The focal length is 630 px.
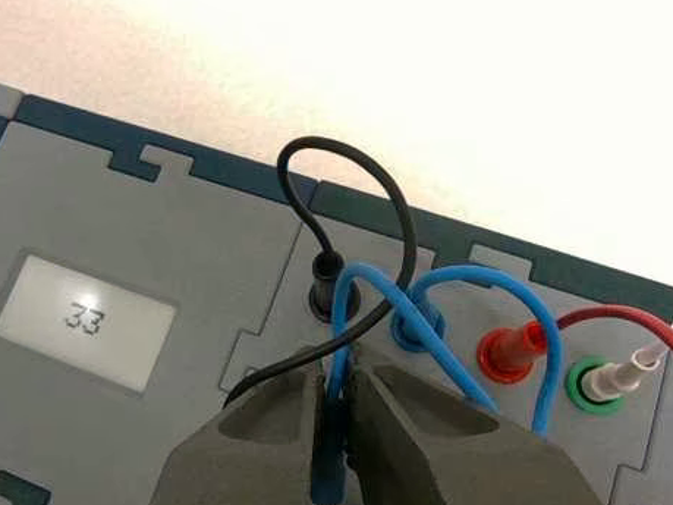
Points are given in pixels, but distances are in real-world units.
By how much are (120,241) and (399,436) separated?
4.57 inches

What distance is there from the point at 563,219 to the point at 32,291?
8.12 inches

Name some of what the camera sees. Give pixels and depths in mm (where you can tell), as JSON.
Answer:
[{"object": "blue wire", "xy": [494, 276]}, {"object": "white plug", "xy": [609, 378], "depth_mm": 146}, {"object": "display", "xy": [84, 320], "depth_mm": 174}, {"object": "blue socket", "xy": [408, 333]}, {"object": "red plug", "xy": [516, 344], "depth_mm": 148}, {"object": "black wire", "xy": [384, 179]}]

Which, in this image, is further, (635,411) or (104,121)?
(104,121)

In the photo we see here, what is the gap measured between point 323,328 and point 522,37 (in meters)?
0.194

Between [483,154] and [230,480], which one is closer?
[230,480]

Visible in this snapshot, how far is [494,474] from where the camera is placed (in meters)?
0.079

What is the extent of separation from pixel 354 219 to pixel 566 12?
0.187 m

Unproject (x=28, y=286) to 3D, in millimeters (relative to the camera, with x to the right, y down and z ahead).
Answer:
(-90, 10, 177)

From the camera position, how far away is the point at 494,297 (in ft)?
0.553

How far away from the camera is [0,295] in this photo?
0.176 m

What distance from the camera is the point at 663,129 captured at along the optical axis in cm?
27.7

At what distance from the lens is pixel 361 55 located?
29.4 cm

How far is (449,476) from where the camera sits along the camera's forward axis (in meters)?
0.079

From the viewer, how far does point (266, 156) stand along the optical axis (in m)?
0.281

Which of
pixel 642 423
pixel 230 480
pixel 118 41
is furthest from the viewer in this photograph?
pixel 118 41

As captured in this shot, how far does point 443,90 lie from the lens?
28.7 centimetres

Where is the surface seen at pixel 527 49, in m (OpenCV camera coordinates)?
(0.087, -0.093, 0.292)
